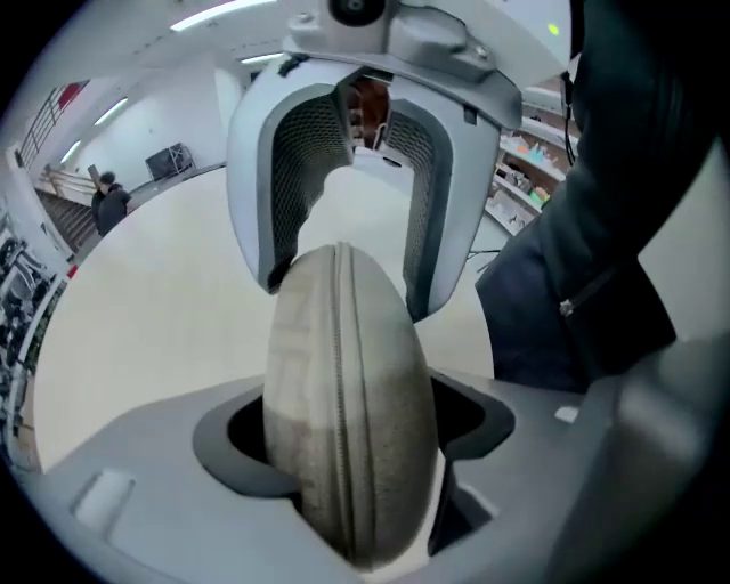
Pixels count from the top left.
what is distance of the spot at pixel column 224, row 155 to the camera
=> Approx. 9.2 feet.
